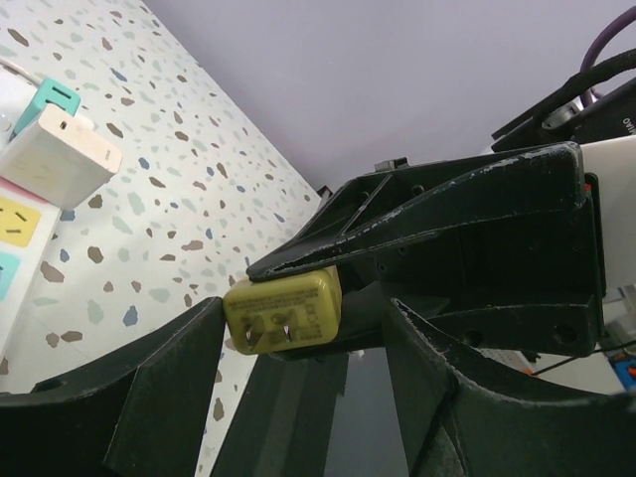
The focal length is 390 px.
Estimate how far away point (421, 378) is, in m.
0.094
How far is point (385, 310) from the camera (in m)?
0.147
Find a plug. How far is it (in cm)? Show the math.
Pixel: (283, 310)
Endpoints: (279, 279), (290, 349)
Apparent size = sqrt((290 - 279)^2 + (349 - 279)^2) = 71 px
True size: about 2.7 cm
Depth = focal length * true size / apparent size = 390 * 2.7 / 71 = 14.8 cm
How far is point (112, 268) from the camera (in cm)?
32.8
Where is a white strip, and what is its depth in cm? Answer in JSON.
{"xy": [36, 250], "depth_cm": 25.8}
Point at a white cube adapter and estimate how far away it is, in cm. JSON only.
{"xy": [60, 154], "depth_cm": 25.4}
